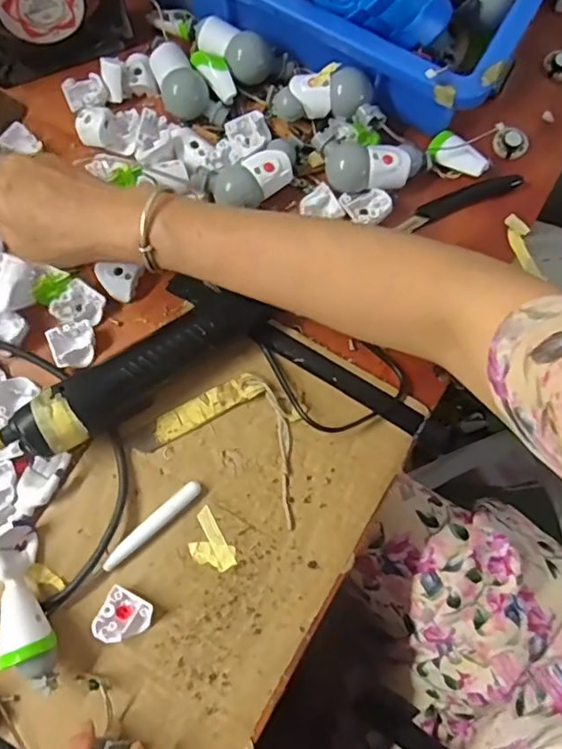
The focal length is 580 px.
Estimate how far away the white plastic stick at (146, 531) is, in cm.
39.0
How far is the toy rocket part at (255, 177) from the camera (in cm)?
44.2
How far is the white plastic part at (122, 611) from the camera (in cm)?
37.8
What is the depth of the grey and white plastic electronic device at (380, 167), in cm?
44.2
